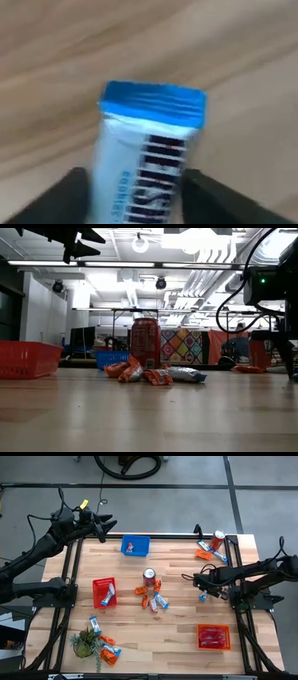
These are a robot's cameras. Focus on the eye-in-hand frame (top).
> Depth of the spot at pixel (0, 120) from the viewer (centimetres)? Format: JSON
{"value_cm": 9.9}
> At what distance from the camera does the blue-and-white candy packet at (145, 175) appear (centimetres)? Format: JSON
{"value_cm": 9.1}
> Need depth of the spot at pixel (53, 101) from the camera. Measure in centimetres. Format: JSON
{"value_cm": 9.9}
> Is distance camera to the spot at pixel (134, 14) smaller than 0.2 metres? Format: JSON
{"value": true}
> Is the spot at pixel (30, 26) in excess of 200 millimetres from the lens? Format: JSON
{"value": false}
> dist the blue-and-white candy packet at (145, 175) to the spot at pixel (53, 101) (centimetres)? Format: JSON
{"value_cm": 3.9}
